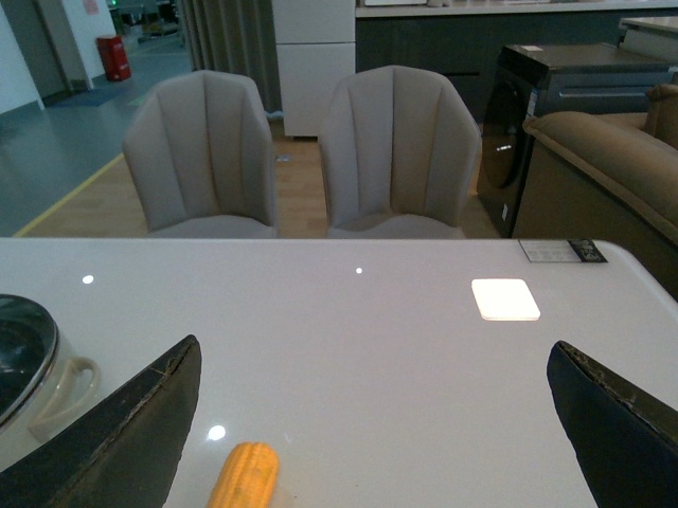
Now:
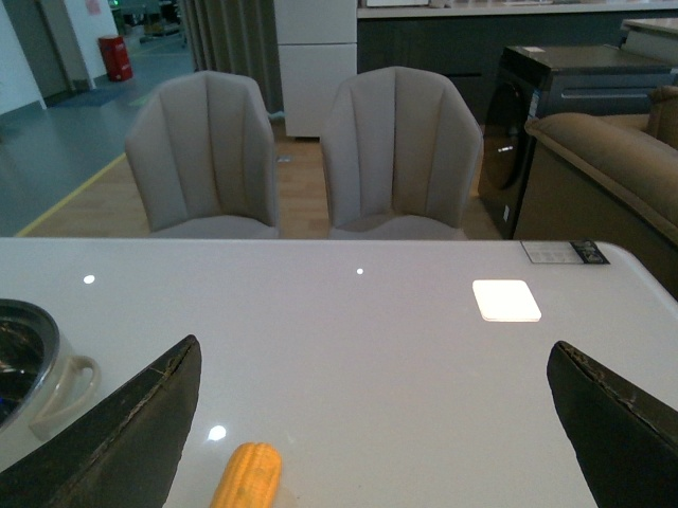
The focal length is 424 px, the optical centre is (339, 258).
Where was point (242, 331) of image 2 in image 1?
[240, 331]
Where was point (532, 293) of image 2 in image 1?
[531, 292]
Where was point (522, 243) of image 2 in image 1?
[520, 242]
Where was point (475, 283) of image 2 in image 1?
[474, 282]
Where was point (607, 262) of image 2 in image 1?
[605, 261]
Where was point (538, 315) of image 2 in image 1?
[537, 314]
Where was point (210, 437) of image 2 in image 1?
[209, 437]
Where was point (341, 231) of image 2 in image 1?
[340, 230]
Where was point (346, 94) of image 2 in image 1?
[344, 94]
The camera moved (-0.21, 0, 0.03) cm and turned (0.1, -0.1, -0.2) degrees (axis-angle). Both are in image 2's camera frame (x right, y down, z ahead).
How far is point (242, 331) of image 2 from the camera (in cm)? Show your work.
Same point in image 1: (240, 331)
Lens distortion: small
Without the rotation = (240, 331) rotated by (-0.1, 0.1, 0.2) degrees = (240, 331)
Parallax in x = 240 - 242 = -2 px, too small to triangulate
Estimated depth ≈ 61.1 cm
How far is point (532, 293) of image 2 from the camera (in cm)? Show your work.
Same point in image 1: (531, 292)
Lens distortion: small
Without the rotation = (531, 292) rotated by (-0.1, 0.1, 0.2) degrees = (532, 293)
Parallax in x = 532 - 532 = 0 px, too small to triangulate
Estimated depth ≈ 67.6 cm
